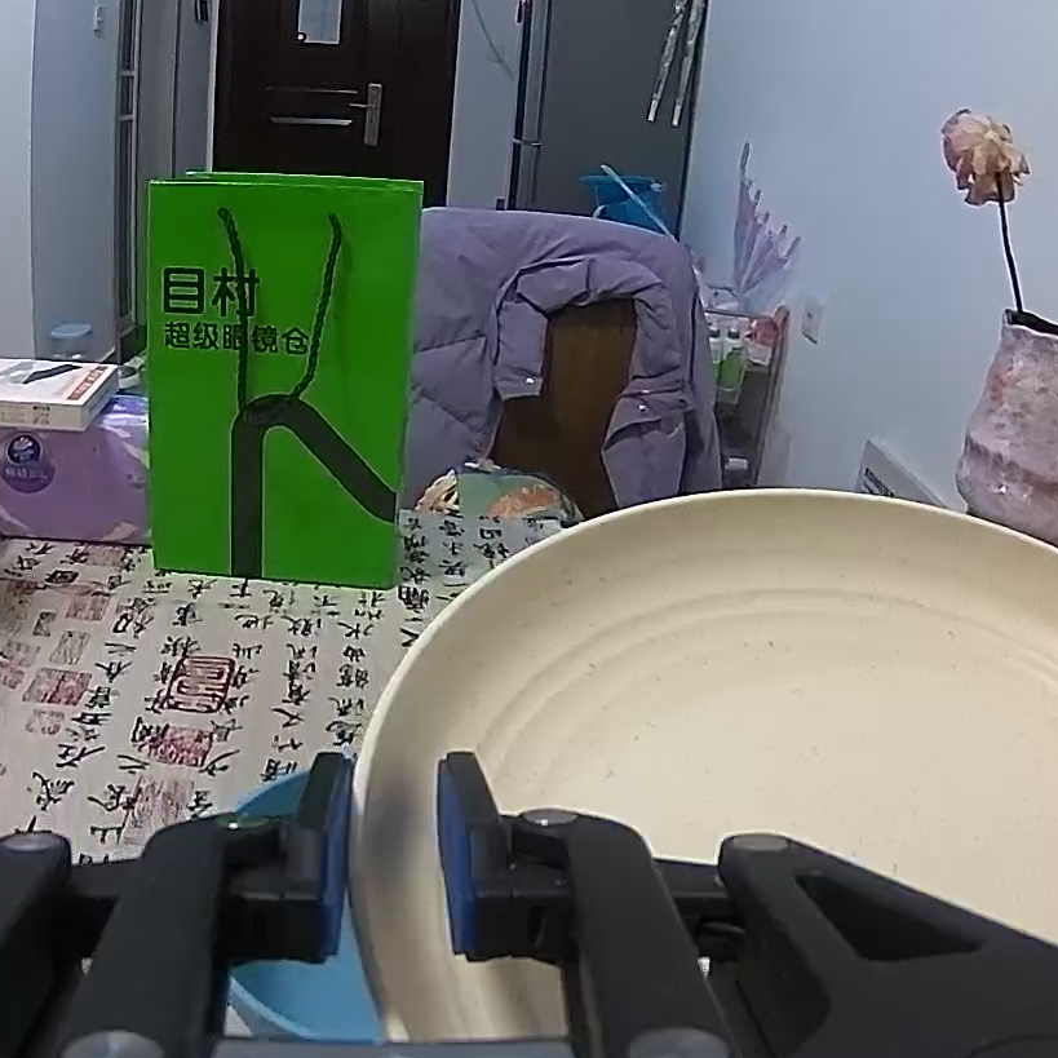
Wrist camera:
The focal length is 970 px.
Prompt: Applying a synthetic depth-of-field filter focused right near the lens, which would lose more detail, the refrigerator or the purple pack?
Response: the refrigerator

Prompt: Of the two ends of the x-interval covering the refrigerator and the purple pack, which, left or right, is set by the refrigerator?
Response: right

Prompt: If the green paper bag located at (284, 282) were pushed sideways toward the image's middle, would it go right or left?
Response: right

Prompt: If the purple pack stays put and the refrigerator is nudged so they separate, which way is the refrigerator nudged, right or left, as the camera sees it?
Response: right

